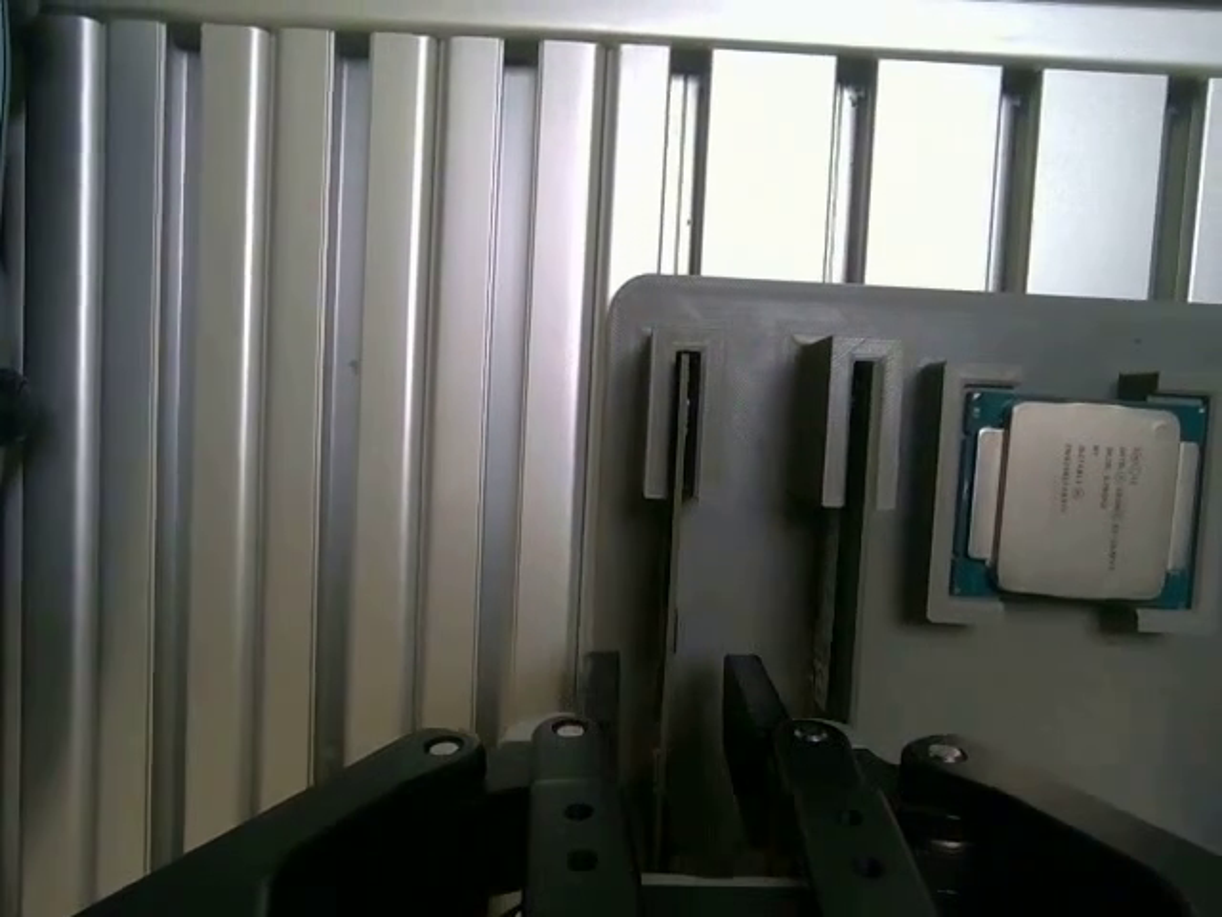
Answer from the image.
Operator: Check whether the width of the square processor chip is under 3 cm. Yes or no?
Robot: no
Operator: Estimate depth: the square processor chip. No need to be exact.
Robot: 16 cm
